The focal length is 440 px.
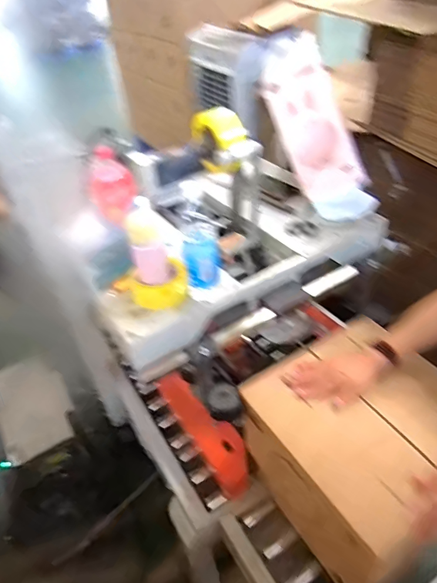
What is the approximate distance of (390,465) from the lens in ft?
2.423

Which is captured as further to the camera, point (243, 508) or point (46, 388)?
point (46, 388)

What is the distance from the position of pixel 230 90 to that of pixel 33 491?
5.899 ft

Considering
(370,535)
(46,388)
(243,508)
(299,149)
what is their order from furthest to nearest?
1. (46,388)
2. (299,149)
3. (243,508)
4. (370,535)

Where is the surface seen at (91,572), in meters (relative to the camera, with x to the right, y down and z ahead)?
(-0.394, 0.870, 1.349)

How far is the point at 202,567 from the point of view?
1.037m

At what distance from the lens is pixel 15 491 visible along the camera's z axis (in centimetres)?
108.1

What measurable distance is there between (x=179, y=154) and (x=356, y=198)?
522 millimetres

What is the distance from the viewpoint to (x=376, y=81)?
1.383m

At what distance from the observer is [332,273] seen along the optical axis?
0.988 metres

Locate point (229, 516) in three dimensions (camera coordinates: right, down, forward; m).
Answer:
(0.025, 0.492, 0.951)

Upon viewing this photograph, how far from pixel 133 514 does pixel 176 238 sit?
101.8cm

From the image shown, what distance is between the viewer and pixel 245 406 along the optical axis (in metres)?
0.863

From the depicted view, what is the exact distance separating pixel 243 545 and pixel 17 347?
5.036ft

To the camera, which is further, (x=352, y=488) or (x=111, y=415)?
(x=111, y=415)

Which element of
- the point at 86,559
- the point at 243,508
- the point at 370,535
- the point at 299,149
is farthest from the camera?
the point at 86,559

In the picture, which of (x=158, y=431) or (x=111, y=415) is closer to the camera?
(x=158, y=431)

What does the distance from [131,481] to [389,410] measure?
3.234 feet

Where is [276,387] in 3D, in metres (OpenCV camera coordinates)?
(0.115, 0.190, 0.860)

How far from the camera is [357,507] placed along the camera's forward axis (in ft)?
2.381

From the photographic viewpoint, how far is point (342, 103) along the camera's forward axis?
1490 millimetres

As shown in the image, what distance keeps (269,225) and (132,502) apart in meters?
1.028

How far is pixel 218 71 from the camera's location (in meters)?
2.038
